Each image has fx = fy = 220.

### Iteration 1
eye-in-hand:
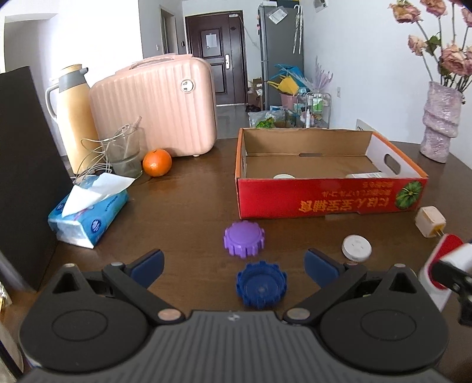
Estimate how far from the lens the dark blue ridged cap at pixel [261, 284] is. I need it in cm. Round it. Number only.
22


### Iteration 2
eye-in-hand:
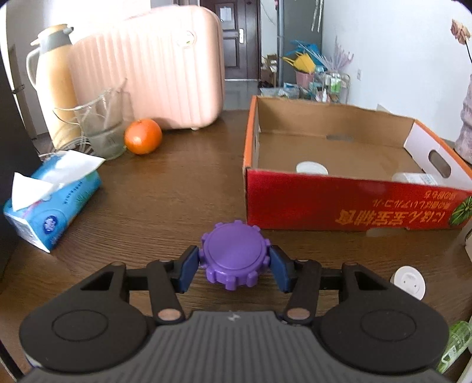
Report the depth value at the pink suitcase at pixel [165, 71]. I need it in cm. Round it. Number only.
31

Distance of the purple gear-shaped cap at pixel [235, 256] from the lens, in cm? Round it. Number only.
14

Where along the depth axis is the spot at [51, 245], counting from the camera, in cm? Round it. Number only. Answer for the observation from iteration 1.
28

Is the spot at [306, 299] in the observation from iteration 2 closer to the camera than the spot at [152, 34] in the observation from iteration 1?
Yes.

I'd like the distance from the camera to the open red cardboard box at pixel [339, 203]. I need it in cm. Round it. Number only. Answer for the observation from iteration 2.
18

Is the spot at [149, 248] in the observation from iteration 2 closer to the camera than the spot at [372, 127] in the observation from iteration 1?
Yes.

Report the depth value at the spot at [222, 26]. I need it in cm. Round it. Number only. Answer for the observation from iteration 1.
352

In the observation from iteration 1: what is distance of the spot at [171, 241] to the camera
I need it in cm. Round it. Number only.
30

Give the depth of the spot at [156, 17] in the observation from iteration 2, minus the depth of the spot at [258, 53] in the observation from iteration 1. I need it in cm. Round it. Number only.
-360

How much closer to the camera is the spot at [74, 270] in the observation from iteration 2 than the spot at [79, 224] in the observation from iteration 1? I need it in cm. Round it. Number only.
8

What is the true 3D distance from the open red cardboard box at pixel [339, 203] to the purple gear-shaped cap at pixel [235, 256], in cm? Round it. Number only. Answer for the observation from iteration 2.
11

